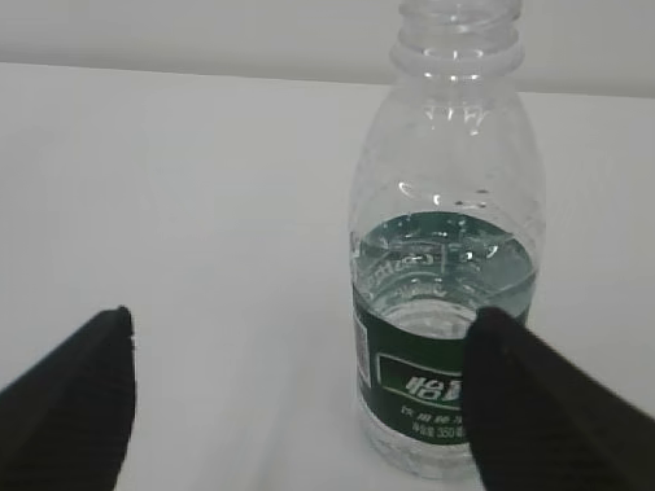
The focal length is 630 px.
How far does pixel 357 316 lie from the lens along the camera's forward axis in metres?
0.214

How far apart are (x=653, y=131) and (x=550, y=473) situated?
39.9 cm

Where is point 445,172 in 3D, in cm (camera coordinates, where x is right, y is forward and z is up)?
(3.2, 17.6, 2.0)

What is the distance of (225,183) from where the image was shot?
399 mm

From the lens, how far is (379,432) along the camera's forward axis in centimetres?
23.7

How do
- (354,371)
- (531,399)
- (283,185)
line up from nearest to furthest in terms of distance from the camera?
(531,399) < (354,371) < (283,185)

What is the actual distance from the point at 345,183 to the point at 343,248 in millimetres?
61

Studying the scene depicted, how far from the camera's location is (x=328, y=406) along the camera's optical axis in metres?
0.269

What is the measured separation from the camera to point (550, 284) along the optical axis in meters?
0.318

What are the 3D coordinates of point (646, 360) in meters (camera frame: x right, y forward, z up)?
(0.134, 0.280, -0.048)

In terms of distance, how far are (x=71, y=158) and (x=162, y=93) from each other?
104 millimetres

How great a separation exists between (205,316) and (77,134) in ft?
0.726

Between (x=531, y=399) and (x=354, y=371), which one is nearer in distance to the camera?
(x=531, y=399)

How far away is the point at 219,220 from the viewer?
0.369 meters

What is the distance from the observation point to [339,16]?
0.478m

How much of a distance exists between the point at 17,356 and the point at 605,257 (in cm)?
28.9

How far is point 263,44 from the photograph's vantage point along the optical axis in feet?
1.667

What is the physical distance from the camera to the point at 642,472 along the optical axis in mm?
72

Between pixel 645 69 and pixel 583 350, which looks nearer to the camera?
pixel 583 350

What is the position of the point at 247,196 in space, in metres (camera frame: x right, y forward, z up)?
(-0.049, 0.388, 0.030)

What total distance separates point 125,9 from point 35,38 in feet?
0.331

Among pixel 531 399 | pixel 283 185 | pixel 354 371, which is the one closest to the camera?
pixel 531 399
